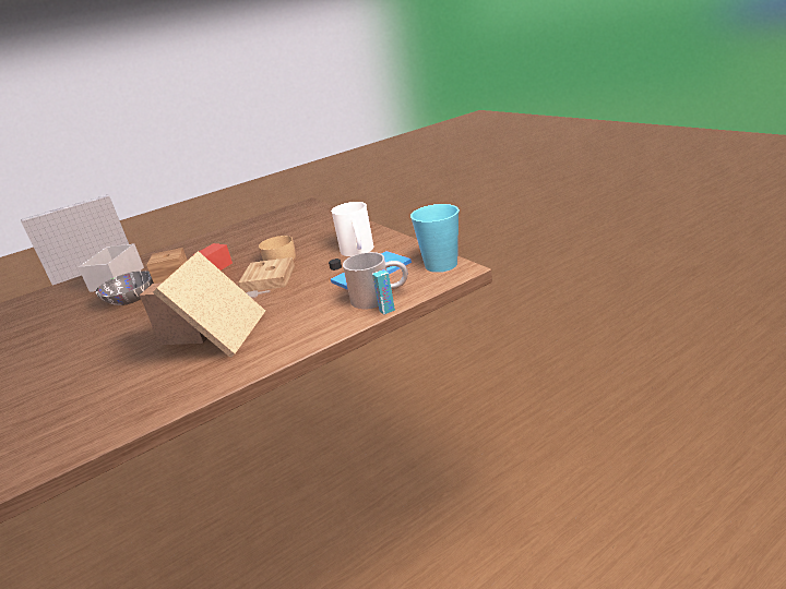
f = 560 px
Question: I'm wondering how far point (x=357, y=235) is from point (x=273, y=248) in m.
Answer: 0.241

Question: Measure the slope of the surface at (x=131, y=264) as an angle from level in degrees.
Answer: 90

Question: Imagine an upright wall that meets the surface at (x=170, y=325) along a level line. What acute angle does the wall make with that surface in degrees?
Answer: 0

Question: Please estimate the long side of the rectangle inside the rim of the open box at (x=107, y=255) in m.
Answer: 0.104

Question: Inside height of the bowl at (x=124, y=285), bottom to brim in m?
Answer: 0.033

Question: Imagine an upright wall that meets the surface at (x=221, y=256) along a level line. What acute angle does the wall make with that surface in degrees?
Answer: 1

